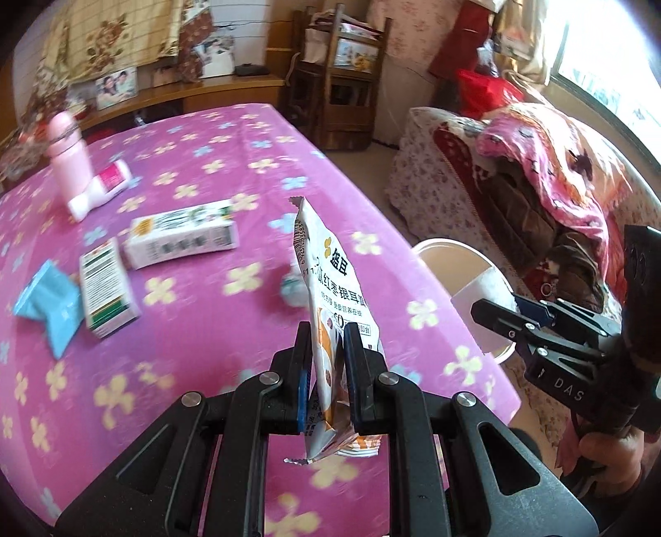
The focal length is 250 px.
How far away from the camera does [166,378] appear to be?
6.45 inches

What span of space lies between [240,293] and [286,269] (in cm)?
5.3

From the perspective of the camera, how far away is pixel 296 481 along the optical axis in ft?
0.447

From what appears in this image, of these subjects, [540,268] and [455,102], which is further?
[455,102]

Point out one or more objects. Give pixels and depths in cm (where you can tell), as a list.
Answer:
- blue packet (49,310)
- milk carton (181,239): 21.8 cm
- pink blanket (537,165)
- green-and-white box (107,289)
- white tube (103,190)
- white snack packet (330,268): 11.9 cm

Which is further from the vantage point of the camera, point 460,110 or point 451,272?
point 460,110

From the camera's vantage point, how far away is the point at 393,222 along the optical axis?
41.36 inches

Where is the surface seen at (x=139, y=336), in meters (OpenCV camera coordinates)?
(-0.169, 0.060, 0.178)

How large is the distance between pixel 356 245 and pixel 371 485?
0.245 meters

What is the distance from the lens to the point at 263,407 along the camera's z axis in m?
0.064

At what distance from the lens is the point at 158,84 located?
3.072ft

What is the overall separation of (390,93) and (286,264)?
5.158 ft

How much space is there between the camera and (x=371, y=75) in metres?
1.153

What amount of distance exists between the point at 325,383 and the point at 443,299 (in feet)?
0.738

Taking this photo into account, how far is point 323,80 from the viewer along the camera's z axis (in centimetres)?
106.4

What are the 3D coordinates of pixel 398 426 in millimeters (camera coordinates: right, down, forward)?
(18, 39, 54)

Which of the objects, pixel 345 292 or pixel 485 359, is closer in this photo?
pixel 345 292

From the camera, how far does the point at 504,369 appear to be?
0.683 m
